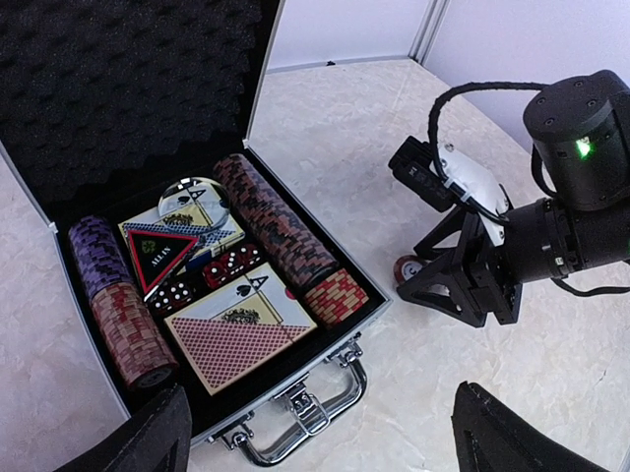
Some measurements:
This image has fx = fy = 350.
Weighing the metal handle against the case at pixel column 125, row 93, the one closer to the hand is the metal handle.
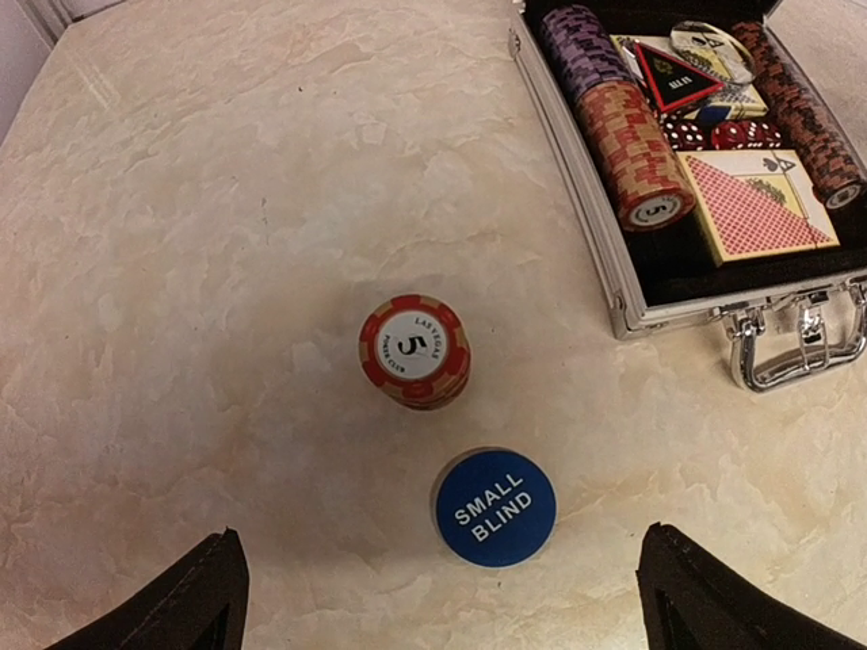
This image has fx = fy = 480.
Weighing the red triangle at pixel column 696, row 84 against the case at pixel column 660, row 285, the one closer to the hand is the case.
